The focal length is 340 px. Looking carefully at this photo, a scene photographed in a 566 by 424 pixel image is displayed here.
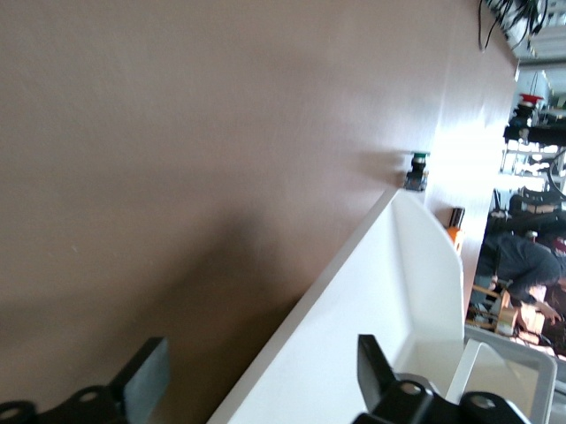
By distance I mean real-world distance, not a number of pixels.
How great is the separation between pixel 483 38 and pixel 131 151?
37.71 inches

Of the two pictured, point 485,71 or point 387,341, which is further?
point 485,71

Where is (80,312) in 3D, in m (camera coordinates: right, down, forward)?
(-0.158, 0.074, 0.260)

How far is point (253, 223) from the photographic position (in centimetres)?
38.0

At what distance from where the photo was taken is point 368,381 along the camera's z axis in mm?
130

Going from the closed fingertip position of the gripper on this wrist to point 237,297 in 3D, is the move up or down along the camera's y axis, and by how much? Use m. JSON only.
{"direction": "down", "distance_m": 0.030}

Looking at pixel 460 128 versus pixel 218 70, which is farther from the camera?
pixel 460 128

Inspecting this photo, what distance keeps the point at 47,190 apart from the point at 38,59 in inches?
3.23

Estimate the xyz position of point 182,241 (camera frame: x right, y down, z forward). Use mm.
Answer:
(-95, 24, 317)

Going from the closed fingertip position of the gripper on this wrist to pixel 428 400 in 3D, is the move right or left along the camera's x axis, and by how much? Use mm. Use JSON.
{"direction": "right", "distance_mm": 53}

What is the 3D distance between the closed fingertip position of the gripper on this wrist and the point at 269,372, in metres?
0.059

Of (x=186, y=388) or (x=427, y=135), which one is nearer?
(x=186, y=388)

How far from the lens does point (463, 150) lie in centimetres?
94.2

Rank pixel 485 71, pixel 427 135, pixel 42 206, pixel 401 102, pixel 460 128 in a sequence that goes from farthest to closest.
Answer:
pixel 485 71 → pixel 460 128 → pixel 427 135 → pixel 401 102 → pixel 42 206

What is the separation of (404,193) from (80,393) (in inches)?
10.26

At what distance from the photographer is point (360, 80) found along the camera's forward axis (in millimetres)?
481

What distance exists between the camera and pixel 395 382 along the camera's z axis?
112 millimetres

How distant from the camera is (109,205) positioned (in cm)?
26.1

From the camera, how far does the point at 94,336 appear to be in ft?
0.894

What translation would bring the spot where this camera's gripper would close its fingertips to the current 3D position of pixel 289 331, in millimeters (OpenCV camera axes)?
(13, 13, 57)

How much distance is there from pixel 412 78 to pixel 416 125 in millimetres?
93

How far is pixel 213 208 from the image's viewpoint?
1.100ft

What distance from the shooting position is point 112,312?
11.01 inches

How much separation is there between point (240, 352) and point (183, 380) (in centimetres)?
7.7

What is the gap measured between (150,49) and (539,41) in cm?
129.6

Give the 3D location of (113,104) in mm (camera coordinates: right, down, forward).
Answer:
(-126, -81, 248)

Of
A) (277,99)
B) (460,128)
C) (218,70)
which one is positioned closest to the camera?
(218,70)
